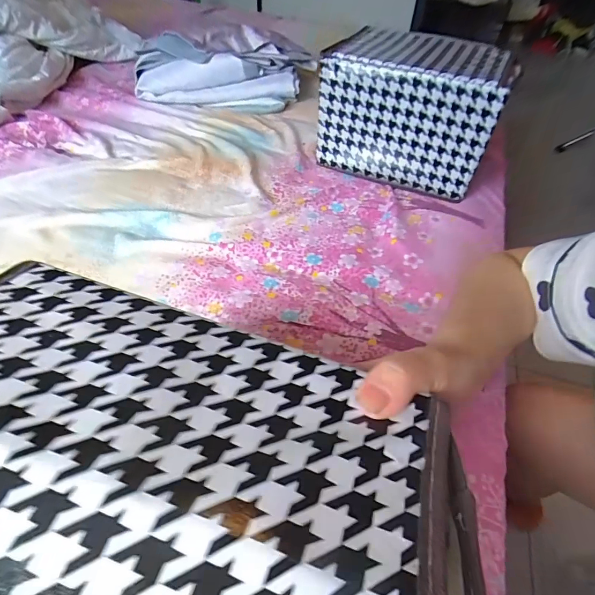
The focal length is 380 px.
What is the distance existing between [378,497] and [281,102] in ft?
2.79

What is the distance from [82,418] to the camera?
0.489 ft

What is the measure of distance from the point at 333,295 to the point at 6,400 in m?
0.34

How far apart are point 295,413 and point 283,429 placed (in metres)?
0.01

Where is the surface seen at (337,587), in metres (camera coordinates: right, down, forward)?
(0.012, 0.088, 0.115)

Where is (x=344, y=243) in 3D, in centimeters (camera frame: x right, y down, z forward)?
(6.4, -7.3, 51.4)

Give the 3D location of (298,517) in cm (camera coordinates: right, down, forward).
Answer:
(0.0, 7.5, 13.0)

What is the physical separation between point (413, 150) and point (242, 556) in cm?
59.7

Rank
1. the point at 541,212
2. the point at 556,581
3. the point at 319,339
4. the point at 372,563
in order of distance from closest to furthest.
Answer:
1. the point at 372,563
2. the point at 319,339
3. the point at 556,581
4. the point at 541,212

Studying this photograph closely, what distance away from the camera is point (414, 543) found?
129 millimetres

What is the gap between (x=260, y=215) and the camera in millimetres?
535

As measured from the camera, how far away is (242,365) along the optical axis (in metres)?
0.18

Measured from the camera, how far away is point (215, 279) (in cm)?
45.6

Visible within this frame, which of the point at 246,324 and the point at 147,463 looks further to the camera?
the point at 246,324

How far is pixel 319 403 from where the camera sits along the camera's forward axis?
174 millimetres

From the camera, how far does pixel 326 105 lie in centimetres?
61.1

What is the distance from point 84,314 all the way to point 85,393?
0.176 feet

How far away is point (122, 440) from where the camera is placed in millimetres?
143

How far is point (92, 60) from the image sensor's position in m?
0.97

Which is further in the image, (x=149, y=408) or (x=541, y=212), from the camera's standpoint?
(x=541, y=212)

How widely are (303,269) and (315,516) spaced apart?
1.199ft

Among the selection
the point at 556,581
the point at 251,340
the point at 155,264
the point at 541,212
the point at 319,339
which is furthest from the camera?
the point at 541,212

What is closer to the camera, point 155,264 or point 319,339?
point 319,339
